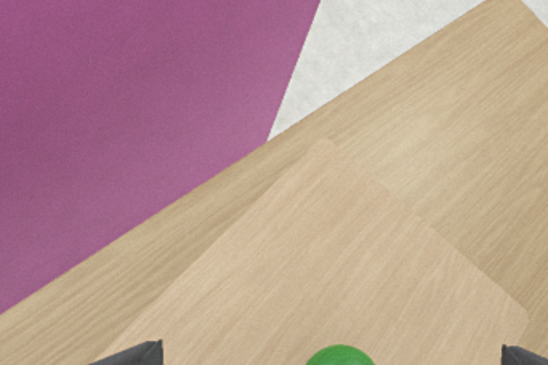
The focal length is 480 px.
the point at <425, 340> depth along approach from the jaw tips (cm): 31
end-effector offset to the point at <327, 199> (cm): 1 to the left, 1 up, 36 forward
the point at <425, 340> lateral offset from jaws (cm): 9 to the right
